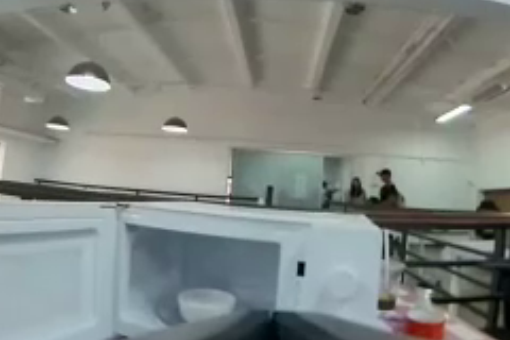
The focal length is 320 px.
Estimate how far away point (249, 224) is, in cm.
47.8
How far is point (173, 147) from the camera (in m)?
5.780
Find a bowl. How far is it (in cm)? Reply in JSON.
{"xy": [207, 302], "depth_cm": 51.7}
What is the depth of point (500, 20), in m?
1.523
